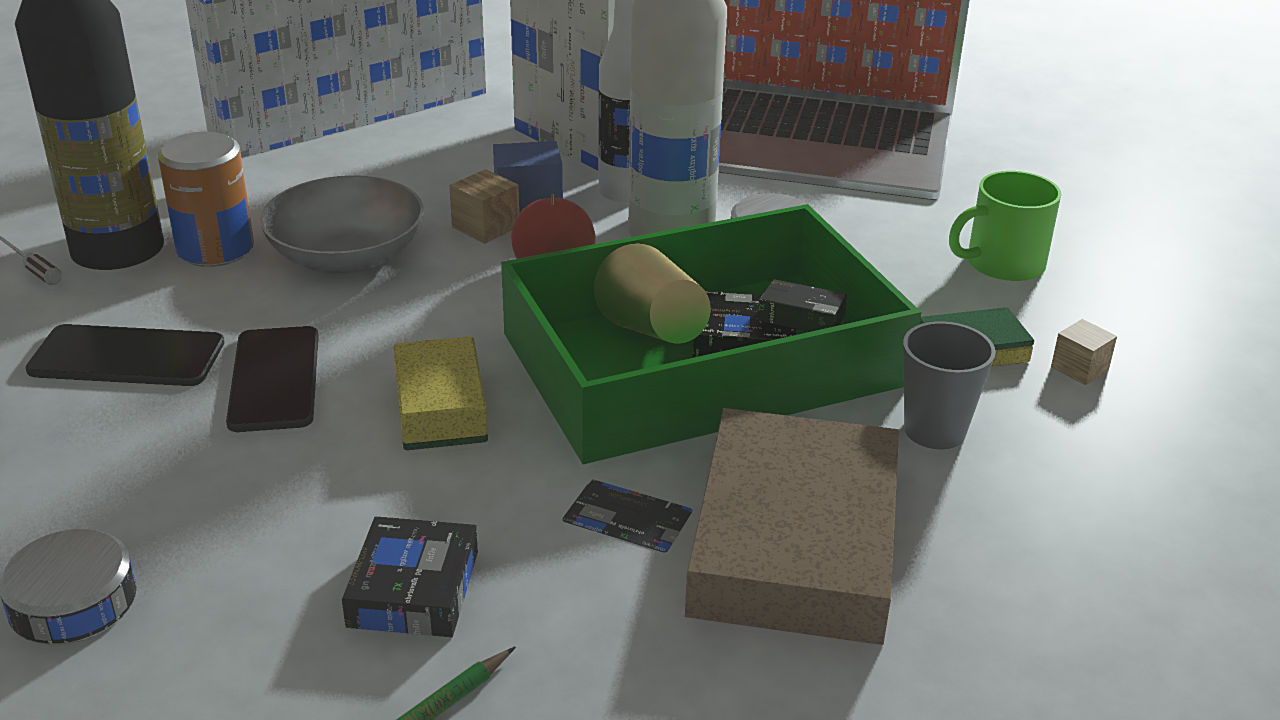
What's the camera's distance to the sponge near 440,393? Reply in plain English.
Relative to the camera, the sponge near 440,393 sits at a depth of 1.14 meters.
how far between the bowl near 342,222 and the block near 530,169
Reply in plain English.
In the real scene, the bowl near 342,222 and the block near 530,169 are separated by 0.19 meters, point to point.
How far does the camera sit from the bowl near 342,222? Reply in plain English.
In this image, the depth of the bowl near 342,222 is roughly 1.43 meters.
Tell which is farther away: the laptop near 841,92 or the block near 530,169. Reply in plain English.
Between the block near 530,169 and the laptop near 841,92, the one that lies farther from the camera is the laptop.
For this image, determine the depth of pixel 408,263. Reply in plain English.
From where the picture was taken, pixel 408,263 is about 1.38 meters away.
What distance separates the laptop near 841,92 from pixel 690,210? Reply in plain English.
Measured point to point, the laptop near 841,92 and pixel 690,210 are 0.38 meters apart.
